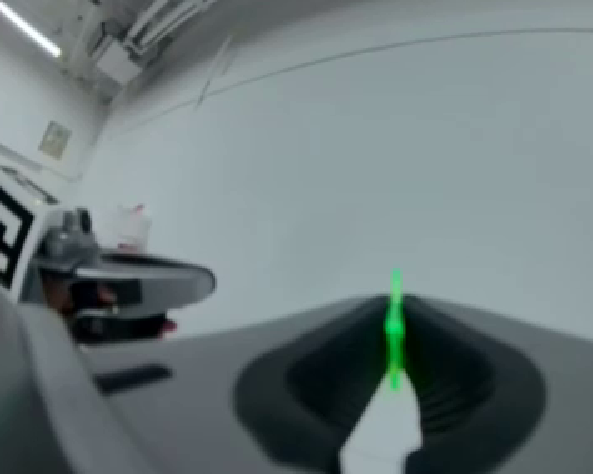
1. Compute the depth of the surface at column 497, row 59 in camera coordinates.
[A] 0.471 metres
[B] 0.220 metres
A
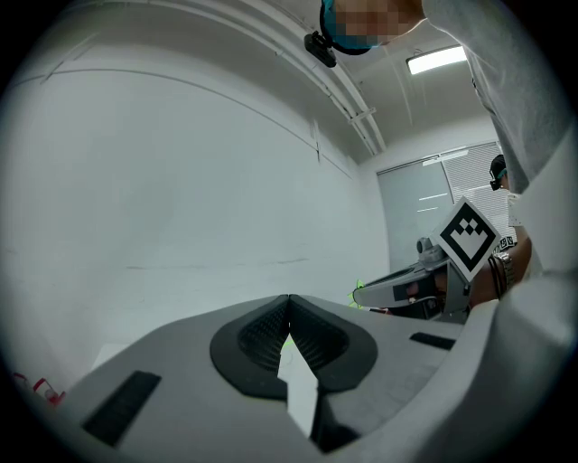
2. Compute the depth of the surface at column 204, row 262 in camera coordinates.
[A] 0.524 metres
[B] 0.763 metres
A
